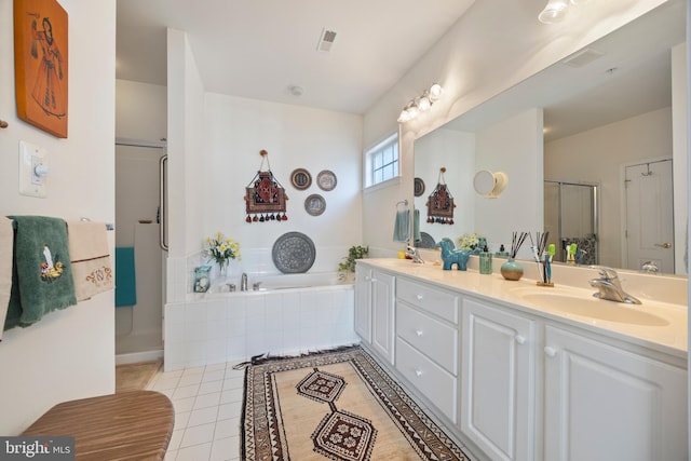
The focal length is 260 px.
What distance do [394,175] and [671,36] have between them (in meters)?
2.05

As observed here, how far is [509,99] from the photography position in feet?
5.42

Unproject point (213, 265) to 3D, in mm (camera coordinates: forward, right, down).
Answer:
(3084, -1552, 405)

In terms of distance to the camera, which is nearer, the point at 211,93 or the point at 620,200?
the point at 620,200

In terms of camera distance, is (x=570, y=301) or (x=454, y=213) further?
(x=454, y=213)

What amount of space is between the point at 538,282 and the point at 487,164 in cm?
86

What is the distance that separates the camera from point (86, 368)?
0.92 meters

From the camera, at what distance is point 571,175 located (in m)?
1.40

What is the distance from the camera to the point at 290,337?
2.56m

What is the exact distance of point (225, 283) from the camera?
9.64 feet

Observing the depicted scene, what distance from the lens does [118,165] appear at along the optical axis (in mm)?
2471

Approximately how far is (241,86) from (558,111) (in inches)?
119

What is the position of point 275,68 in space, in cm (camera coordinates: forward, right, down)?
(267, -71, -165)

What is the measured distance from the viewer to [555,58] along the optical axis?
1.35 m

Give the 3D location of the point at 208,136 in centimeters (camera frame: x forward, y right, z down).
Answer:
(312, -162, -111)

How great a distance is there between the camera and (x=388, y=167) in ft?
10.3

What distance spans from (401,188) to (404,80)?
1120 mm

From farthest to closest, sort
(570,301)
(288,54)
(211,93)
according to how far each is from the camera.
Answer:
(211,93)
(288,54)
(570,301)

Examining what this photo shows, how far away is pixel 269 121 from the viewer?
339cm

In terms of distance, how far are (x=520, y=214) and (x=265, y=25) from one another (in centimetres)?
235

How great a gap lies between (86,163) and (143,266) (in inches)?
76.2

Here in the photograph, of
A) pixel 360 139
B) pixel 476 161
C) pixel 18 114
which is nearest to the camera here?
pixel 18 114

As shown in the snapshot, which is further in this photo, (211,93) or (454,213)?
(211,93)
